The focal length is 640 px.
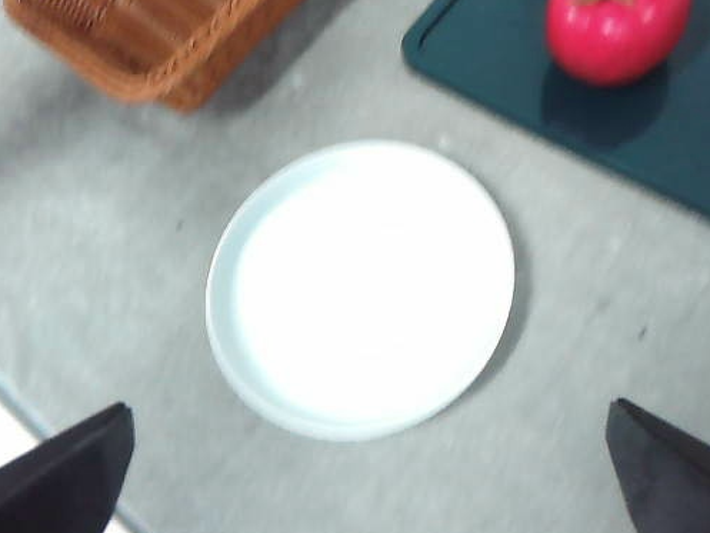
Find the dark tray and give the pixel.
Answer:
(702, 140)

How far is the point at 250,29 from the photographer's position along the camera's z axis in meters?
0.47

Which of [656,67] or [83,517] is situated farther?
[656,67]

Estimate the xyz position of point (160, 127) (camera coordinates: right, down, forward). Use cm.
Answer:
(-14.5, -10.4, 48.7)

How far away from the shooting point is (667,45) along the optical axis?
364mm

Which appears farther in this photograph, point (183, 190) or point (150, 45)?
point (150, 45)

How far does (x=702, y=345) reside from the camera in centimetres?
33.7

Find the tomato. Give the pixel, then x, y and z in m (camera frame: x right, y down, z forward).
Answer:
(617, 9), at (0.145, -0.142, 0.353)

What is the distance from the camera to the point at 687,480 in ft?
0.31

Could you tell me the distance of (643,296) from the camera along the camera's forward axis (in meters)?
0.35

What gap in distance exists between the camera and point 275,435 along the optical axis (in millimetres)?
373

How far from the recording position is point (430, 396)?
1.153 ft

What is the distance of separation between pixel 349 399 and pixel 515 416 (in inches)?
3.62

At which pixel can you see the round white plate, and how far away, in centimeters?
(362, 286), 39.3 centimeters

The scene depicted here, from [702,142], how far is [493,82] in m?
0.13

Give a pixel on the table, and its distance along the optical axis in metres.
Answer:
[73, 226], 0.470 metres

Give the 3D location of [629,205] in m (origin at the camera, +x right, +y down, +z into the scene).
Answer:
(0.161, -0.036, 0.376)

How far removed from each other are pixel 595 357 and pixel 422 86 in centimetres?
21.6

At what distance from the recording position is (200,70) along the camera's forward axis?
17.64 inches

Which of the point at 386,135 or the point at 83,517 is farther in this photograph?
the point at 386,135

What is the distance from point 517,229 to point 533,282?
3.6 cm
